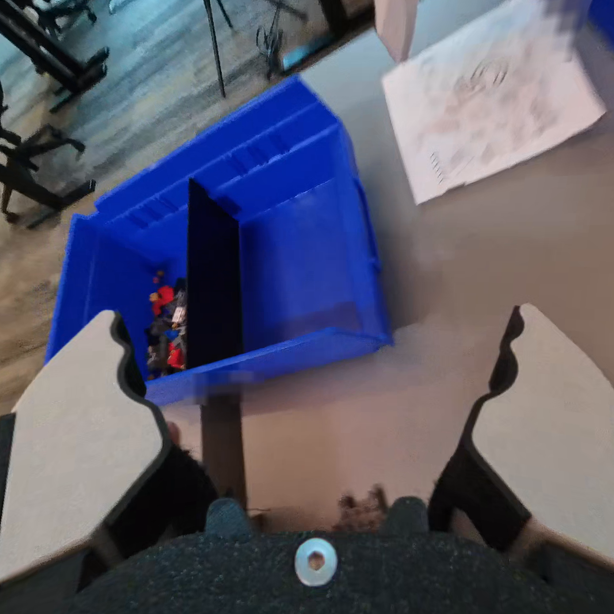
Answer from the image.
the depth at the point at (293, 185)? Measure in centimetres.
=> Approx. 37.0 cm.
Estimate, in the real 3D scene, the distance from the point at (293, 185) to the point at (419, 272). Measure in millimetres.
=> Approx. 160 mm.
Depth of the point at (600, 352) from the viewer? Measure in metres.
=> Approx. 0.224 m.
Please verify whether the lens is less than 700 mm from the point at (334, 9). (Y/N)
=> N.
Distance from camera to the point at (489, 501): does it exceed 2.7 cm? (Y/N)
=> Y.
